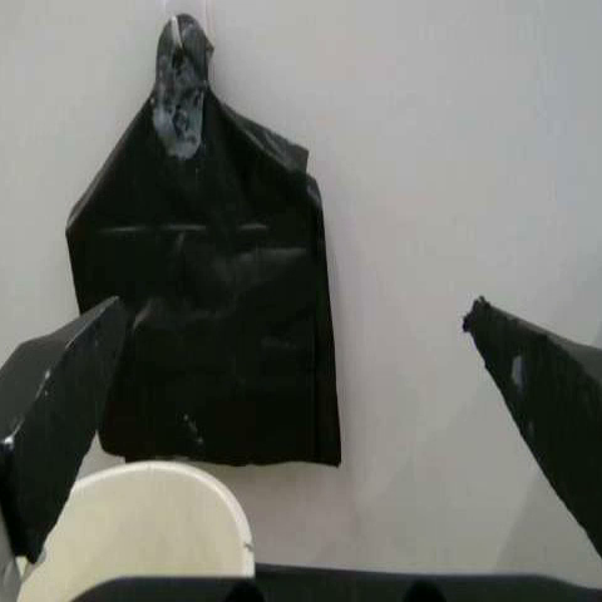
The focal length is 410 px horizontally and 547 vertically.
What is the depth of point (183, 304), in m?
0.515
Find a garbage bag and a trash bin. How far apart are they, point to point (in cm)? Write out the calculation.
Garbage bag: pixel (196, 226), depth ~ 48.8 cm
Trash bin: pixel (143, 519), depth ~ 46.2 cm
Difference across the image ~ 26.0 cm
Depth difference = 48.8 - 46.2 = 2.6 cm
Total distance = sqrt(difference across the image**2 + depth difference**2) = sqrt(26.0**2 + 2.6**2) = 26.1 cm
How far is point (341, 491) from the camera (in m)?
0.569
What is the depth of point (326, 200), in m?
0.487
